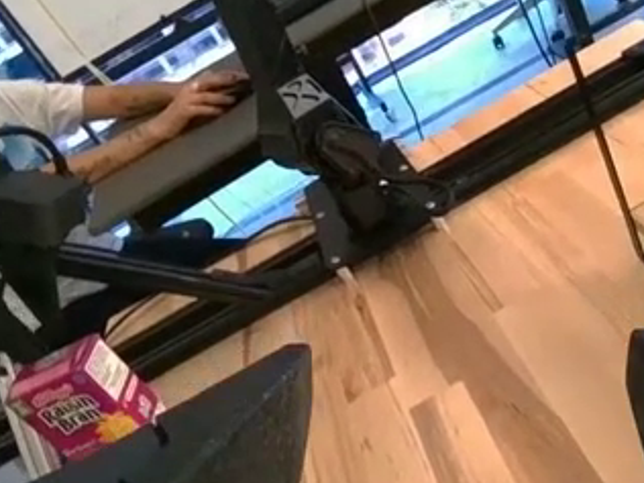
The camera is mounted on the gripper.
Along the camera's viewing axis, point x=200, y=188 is 1.01 m out.
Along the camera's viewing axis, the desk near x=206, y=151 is 1.02 m out.
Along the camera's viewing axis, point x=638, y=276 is 0.46 m out.
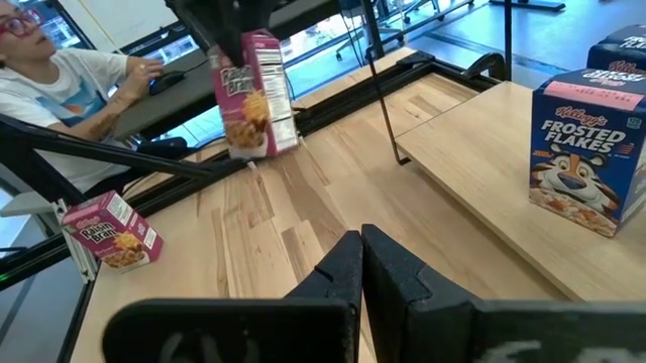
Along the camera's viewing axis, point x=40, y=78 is 1.04 m out.
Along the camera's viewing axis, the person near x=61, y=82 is 1.10 m out.
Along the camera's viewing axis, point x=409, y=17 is 3.39 m out.
